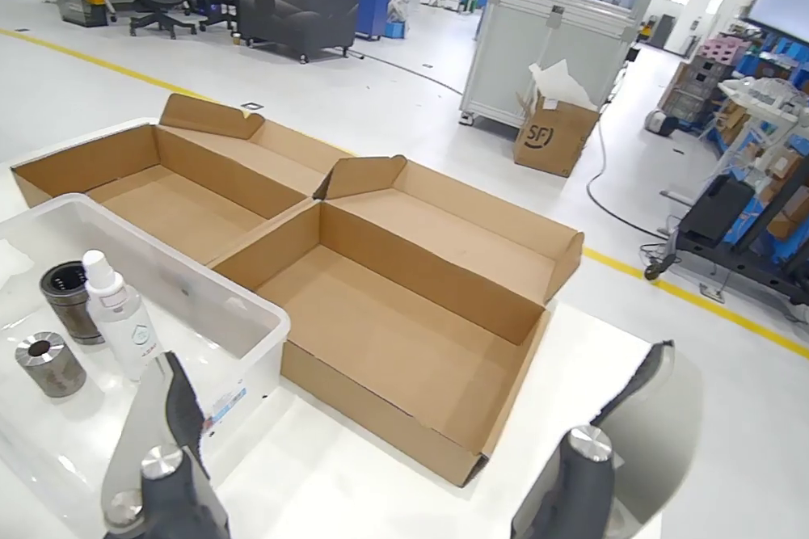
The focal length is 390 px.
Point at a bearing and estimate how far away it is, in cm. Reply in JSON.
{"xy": [69, 305], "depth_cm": 34.4}
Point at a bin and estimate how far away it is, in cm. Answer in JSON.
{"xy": [244, 305], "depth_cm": 35.0}
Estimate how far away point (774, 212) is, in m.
1.644
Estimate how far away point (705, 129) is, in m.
3.576
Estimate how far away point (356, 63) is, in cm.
340.0
